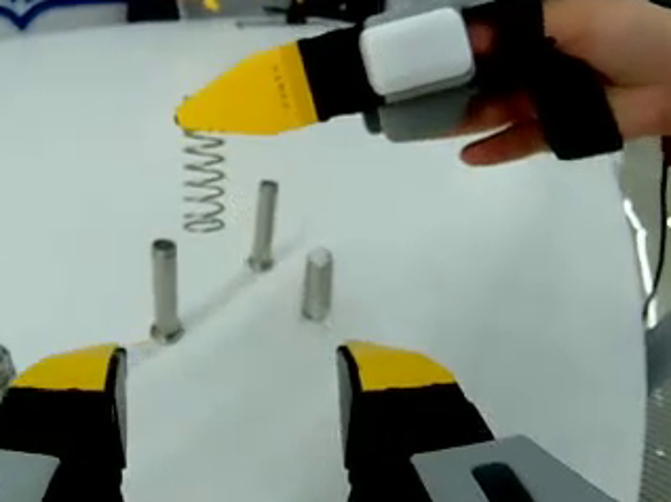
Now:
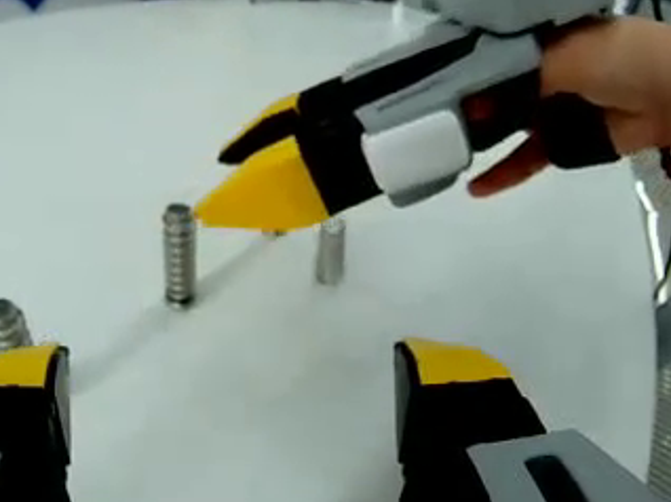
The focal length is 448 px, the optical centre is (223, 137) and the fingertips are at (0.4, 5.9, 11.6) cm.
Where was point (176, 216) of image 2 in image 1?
[162, 251]
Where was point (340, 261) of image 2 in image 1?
[326, 296]
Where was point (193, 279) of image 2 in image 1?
[177, 313]
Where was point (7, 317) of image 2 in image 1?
out of view
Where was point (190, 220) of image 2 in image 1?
[174, 256]
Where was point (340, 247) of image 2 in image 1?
[327, 282]
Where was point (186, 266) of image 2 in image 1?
[172, 301]
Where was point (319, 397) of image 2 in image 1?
[298, 425]
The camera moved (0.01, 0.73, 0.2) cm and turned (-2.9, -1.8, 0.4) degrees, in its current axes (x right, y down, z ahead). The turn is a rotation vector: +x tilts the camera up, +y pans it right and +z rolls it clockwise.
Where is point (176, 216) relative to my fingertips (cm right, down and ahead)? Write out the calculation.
Match in image 1: (162, 251)
Lens distortion: too large to triangulate
Depth by eye ≈ 19.7 cm
Right of the camera = (x − centre x) × depth ÷ focal length = (176 − 223) × 19.7 ÷ 448 = -2.1 cm
Down from the camera = (y − centre y) × depth ÷ focal length = (216 − 137) × 19.7 ÷ 448 = 3.5 cm
From the fingertips = (right, down, depth) − fingertips = (-2.1, 3.5, 19.7) − (0.4, 5.9, 11.6) = (-2.5, -2.4, 8.1) cm
Between the fingers? no
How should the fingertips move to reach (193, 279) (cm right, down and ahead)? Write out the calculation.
Match in image 1: (177, 313)
Lens distortion: small
Without the rotation = (177, 313) rotated by (2.9, 1.8, -0.4) degrees = (193, 287)
Disparity in y = 287 − 279 = 8 px, too small to triangulate
Depth by eye ≈ 21.7 cm
Right of the camera ≈ -1.5 cm
Down from the camera ≈ 7.1 cm
From the fingertips = (right, down, depth) − fingertips = (-1.5, 7.1, 21.7) − (0.4, 5.9, 11.6) = (-1.9, 1.2, 10.1) cm
Between the fingers? no
